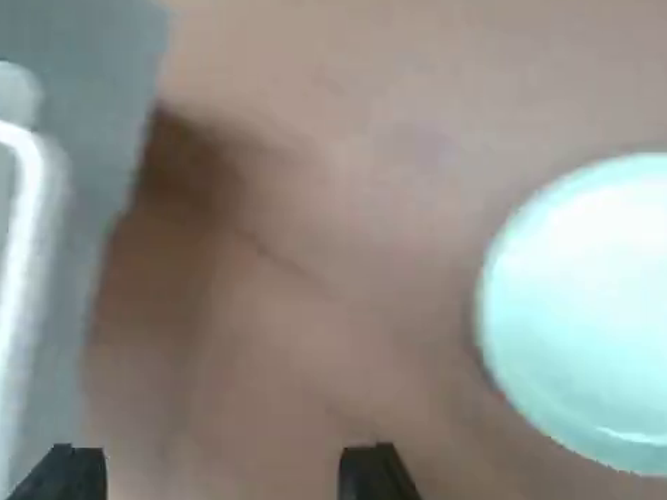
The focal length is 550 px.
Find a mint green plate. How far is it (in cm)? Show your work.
Position in the image: (594, 284)
Edges: (592, 165), (592, 458)
Size in pixels = 458 − 165 = 293 px
Actual size ≈ 18.1 cm
Distance from the camera = focal length × actual size / size in pixels = 550 × 18.1 / 293 = 34.0 cm
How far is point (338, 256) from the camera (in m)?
0.408
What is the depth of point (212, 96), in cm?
44.5
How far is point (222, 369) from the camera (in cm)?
45.7
